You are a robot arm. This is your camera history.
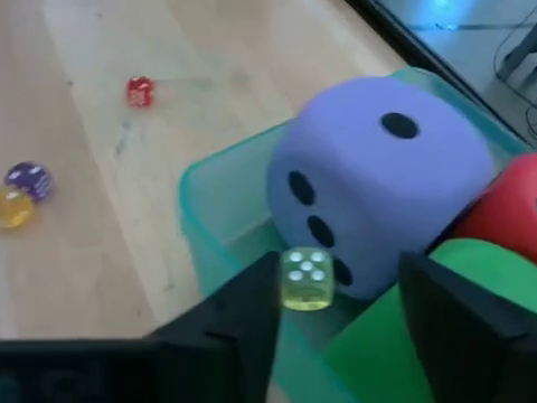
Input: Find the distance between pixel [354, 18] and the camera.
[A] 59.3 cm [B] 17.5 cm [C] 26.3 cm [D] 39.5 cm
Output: D
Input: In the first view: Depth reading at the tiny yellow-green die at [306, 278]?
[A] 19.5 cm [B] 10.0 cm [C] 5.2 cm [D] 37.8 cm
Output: B
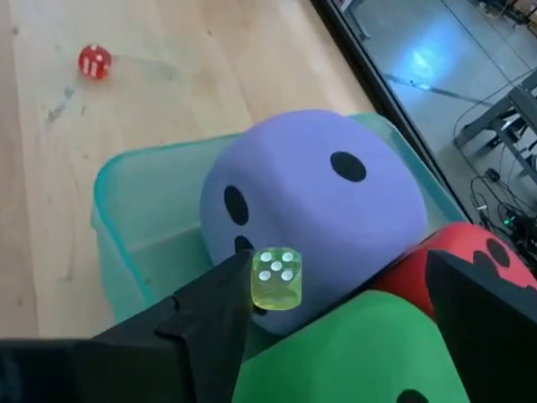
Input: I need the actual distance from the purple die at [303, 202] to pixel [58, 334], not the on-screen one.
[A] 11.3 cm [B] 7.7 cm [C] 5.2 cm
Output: A
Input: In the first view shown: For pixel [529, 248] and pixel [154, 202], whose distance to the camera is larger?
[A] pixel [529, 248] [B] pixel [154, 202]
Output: B
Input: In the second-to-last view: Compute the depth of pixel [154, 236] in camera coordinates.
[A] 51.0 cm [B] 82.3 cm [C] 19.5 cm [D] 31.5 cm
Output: C
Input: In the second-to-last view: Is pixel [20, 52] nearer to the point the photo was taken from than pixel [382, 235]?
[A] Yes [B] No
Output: B
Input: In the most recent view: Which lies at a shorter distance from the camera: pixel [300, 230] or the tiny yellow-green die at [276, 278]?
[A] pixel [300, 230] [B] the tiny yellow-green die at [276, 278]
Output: B
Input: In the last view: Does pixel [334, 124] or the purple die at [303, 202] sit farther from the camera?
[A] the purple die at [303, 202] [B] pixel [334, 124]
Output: B
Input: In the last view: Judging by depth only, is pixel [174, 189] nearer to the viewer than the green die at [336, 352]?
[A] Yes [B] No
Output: B
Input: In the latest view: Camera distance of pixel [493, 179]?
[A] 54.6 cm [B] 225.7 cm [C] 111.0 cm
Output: B
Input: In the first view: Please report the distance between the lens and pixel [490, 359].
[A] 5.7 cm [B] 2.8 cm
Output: A
